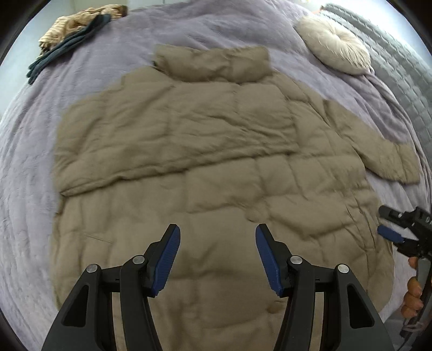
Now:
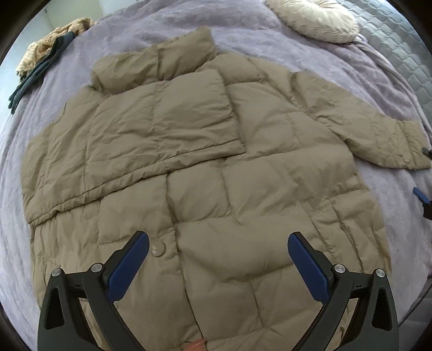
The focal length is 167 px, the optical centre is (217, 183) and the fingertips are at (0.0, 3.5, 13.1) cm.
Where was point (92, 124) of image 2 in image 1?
[172, 102]
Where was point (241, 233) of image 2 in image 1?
[310, 205]
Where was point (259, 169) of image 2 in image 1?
[313, 165]
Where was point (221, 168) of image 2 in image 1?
[288, 160]
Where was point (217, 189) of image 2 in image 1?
[289, 175]
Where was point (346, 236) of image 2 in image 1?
[364, 218]
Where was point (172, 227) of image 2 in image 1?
[264, 198]
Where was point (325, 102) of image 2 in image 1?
[346, 125]
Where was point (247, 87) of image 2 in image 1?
[298, 105]
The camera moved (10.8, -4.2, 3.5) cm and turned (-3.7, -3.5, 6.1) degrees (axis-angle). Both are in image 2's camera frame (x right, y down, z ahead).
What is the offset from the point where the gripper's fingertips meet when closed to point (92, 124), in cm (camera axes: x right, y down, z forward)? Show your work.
Match in image 1: (172, 102)
Lens distortion: too large to triangulate
Depth ≈ 16.9 cm
Right of the camera ≈ -16.9 cm
Down from the camera ≈ -8.0 cm
Offset = (right, down, depth) − fingertips = (-16.9, -8.0, 16.9) − (0.0, 3.5, 13.1) = (-16.9, -11.5, 3.8) cm
Would the fingertips close on that exact spot? no
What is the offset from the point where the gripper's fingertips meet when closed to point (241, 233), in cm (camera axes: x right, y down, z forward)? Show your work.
Match in image 1: (310, 205)
Lens distortion: too large to triangulate
Depth ≈ 14.4 cm
Right of the camera ≈ 2.2 cm
Down from the camera ≈ 4.5 cm
Offset = (right, down, depth) − fingertips = (2.2, 4.5, 14.4) − (0.0, 3.5, 13.1) = (2.2, 1.0, 1.3) cm
Would the fingertips close on that exact spot? maybe
